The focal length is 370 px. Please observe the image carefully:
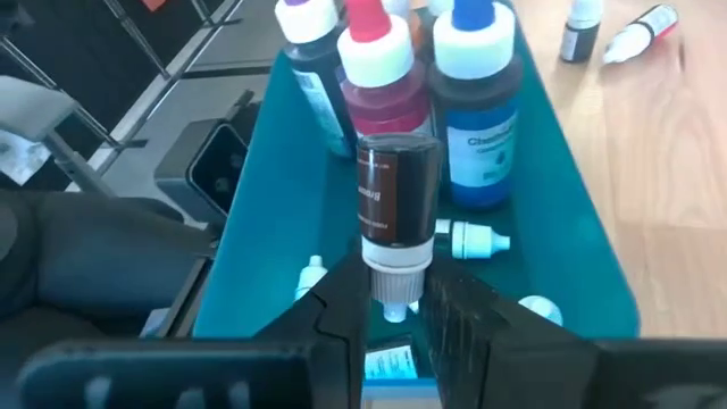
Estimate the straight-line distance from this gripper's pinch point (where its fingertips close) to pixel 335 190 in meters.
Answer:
0.12

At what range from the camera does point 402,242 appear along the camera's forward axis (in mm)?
86

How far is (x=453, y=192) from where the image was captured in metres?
0.18

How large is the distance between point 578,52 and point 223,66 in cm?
226.7

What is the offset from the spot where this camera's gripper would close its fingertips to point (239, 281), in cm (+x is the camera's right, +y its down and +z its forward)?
(-5.6, 1.1, 2.6)

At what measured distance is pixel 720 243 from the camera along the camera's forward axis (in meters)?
0.15

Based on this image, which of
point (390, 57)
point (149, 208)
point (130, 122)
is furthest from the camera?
point (130, 122)

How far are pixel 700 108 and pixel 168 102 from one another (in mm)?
2315

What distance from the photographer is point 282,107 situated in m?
0.19

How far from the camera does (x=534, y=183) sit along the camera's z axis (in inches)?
6.35

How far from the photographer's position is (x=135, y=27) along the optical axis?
199.0 centimetres

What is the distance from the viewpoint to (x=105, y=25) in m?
1.85

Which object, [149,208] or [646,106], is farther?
[149,208]

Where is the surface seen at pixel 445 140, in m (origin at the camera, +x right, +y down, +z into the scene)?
(0.036, -0.027, 0.157)

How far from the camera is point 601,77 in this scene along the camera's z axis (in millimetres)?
226

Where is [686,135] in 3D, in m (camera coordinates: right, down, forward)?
(0.169, -0.035, 0.187)

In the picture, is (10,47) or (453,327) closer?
(453,327)

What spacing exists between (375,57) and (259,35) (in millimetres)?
2464

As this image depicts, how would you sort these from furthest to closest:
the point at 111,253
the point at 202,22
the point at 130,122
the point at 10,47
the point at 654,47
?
the point at 202,22
the point at 130,122
the point at 10,47
the point at 111,253
the point at 654,47

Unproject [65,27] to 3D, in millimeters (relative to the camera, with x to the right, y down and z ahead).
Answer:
(-1384, -816, 1685)

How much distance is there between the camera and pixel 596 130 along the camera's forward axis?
20.4cm

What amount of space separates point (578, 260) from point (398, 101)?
8.5 centimetres

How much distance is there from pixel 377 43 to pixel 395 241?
8.0 cm

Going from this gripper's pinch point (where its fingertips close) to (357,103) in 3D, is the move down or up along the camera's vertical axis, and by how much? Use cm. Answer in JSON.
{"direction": "up", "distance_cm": 5.8}

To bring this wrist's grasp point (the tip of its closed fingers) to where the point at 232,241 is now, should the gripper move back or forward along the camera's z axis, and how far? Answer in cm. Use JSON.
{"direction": "forward", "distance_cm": 2.7}

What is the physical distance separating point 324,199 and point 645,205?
6.50 inches

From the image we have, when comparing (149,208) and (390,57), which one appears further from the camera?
(149,208)
